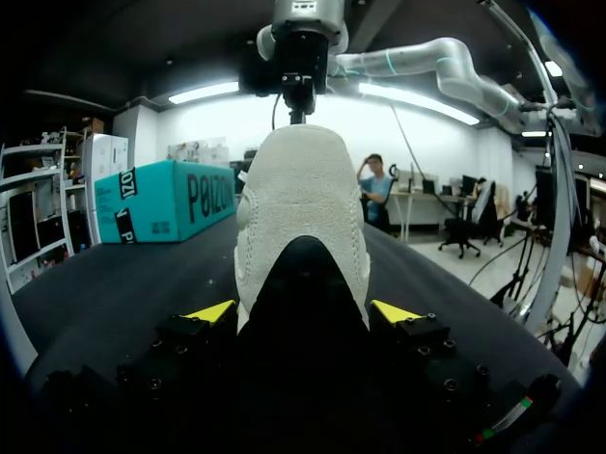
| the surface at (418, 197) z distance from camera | 284.2 cm |
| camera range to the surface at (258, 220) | 7.9 cm |
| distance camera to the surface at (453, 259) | 205.2 cm |
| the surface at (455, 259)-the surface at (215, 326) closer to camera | the surface at (215, 326) |
